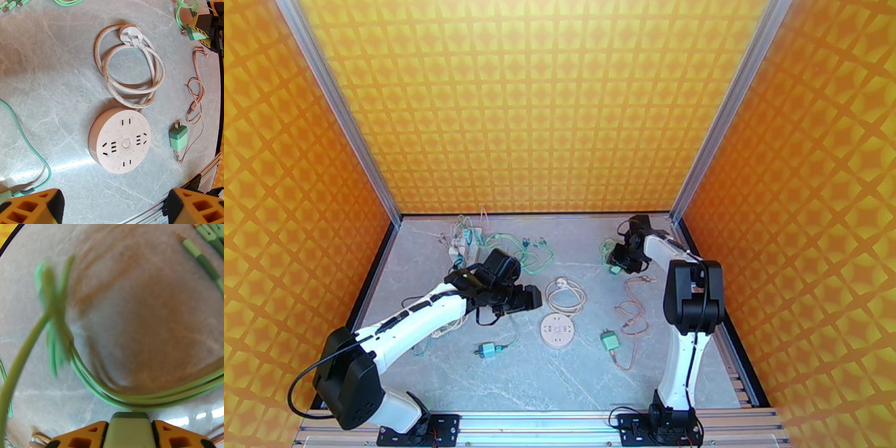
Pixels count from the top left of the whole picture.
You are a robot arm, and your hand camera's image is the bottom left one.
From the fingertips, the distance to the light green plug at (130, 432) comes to 13 mm.
